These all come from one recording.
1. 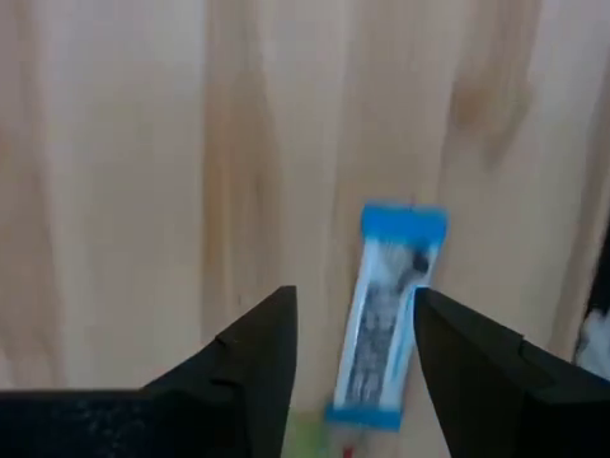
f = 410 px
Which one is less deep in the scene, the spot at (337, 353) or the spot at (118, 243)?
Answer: the spot at (118, 243)
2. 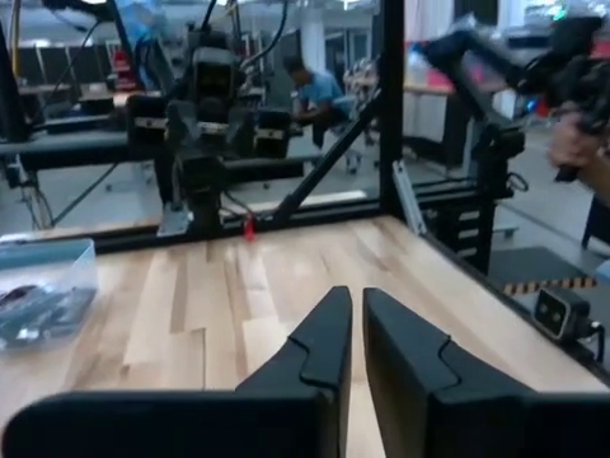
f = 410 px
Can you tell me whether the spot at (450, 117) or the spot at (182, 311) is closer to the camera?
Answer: the spot at (182, 311)
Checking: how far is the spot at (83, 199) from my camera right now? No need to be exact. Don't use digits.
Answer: three hundred sixty-six centimetres
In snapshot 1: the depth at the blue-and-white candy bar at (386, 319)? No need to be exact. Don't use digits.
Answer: sixteen centimetres
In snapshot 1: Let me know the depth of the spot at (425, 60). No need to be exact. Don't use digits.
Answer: fifteen centimetres
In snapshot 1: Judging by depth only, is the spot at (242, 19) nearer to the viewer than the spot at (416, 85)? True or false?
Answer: true
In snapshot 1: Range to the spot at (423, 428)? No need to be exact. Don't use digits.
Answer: nineteen centimetres
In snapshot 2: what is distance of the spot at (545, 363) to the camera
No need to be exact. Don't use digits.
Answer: forty centimetres
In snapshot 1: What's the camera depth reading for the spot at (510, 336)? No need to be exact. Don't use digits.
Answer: seven centimetres
